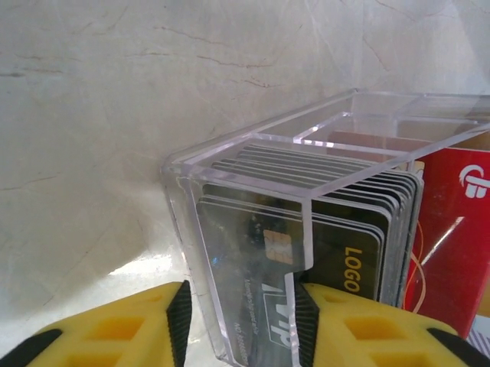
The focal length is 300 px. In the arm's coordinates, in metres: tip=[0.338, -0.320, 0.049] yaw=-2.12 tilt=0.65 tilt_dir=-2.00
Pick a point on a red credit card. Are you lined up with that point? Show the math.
Red credit card: pixel (448, 274)
Going straight down, the gripper lands at: (197, 255)
Error right in the image ≈ 0.063 m
Error up in the image ≈ -0.001 m
Image right, in the arm's axes = (cos(yaw), sin(yaw)) = (cos(-2.12), sin(-2.12)) = (-0.522, -0.853)
Image up, in the arm's axes = (-sin(yaw), cos(yaw)) = (0.853, -0.522)
Move = error right * image right + error up * image up = 0.063 * (-0.522, -0.853) + (-0.001) * (0.853, -0.522) = (-0.034, -0.053) m
Goal = tip + move = (0.338, -0.320) + (-0.034, -0.053) = (0.304, -0.373) m
Length of the move = sqrt((-0.034)^2 + (-0.053)^2) = 0.063 m
Lined up (within 0.02 m)? 0.063 >= 0.02, so no
